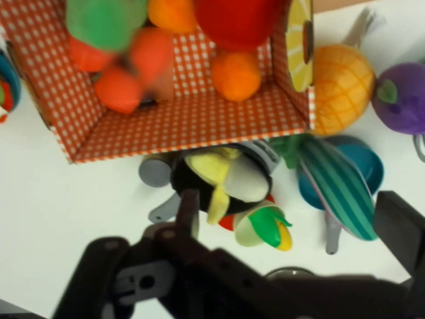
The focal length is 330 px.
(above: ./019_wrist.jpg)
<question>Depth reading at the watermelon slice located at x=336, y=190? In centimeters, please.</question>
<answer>32.6 centimetres.</answer>
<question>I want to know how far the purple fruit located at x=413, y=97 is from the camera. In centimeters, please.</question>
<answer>30.4 centimetres.</answer>
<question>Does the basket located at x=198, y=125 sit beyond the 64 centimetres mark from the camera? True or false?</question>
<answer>False.</answer>
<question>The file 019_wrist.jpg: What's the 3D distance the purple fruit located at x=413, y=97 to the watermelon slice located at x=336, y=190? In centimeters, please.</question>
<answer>11.2 centimetres.</answer>
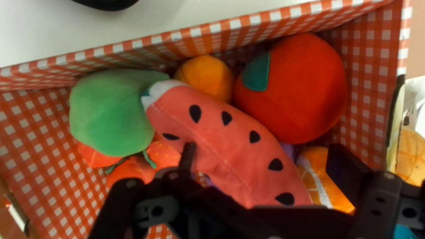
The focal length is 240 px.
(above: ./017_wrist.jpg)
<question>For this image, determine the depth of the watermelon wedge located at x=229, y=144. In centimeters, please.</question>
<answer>14.4 centimetres.</answer>
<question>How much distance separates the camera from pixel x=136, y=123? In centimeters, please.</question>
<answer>15.3 centimetres.</answer>
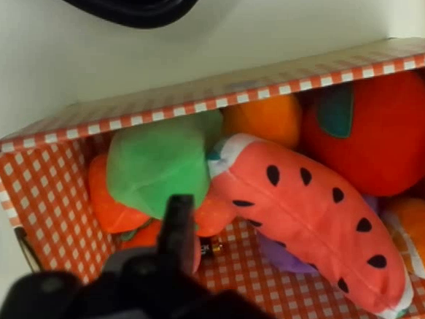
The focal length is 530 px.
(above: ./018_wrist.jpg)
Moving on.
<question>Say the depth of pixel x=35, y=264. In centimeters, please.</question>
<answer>29.7 centimetres.</answer>
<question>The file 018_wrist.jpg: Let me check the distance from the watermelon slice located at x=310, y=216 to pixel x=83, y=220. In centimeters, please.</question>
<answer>14.4 centimetres.</answer>
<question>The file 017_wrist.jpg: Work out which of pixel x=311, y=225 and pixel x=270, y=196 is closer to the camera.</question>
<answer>Pixel x=311, y=225.</answer>
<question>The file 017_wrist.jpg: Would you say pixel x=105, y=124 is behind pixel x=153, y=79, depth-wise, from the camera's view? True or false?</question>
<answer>False.</answer>
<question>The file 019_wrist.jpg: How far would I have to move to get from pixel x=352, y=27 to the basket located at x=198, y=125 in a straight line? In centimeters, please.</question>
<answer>20.3 centimetres.</answer>
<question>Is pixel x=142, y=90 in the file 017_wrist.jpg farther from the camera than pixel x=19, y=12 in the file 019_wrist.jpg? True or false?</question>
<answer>False.</answer>
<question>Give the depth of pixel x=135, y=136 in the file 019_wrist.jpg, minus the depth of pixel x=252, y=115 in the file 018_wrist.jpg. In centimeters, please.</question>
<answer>5.0 centimetres.</answer>
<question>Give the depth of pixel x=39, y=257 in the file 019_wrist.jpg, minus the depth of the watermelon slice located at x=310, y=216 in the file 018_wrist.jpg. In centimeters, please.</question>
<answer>31.0 centimetres.</answer>
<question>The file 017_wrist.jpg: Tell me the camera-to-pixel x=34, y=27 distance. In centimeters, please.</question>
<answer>21.8 centimetres.</answer>
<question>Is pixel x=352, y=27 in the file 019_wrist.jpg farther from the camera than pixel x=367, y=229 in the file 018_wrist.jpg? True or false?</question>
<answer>True.</answer>
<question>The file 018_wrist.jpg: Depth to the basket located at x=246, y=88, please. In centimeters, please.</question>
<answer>26.5 centimetres.</answer>
